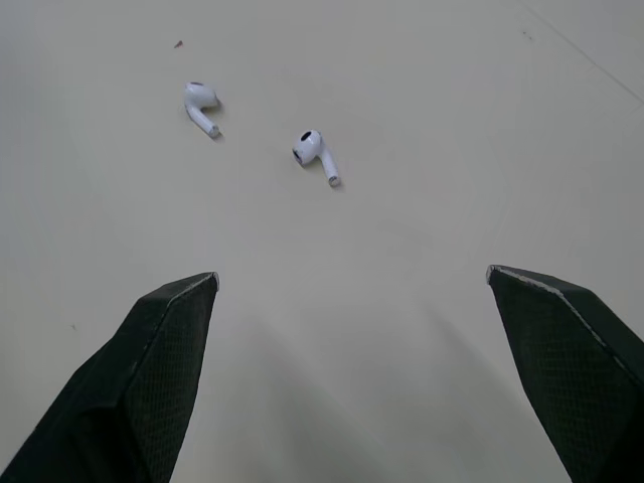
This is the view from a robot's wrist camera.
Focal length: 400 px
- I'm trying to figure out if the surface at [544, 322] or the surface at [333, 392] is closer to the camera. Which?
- The surface at [544, 322].
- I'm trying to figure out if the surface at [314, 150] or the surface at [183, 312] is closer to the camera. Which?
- The surface at [183, 312].
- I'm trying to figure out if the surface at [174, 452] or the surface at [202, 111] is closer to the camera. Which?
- The surface at [174, 452].
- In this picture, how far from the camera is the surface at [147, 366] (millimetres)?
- 62 millimeters.
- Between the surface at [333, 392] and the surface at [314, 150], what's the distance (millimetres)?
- 114 millimeters.
